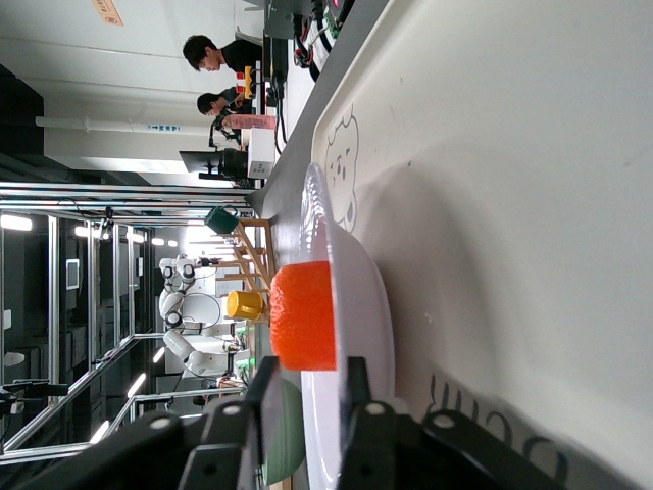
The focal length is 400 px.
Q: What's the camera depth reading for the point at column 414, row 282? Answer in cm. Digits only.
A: 19.6
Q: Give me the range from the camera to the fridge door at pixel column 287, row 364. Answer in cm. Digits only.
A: no fridge door in this image
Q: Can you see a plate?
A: yes
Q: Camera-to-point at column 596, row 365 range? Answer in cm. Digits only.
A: 9.6
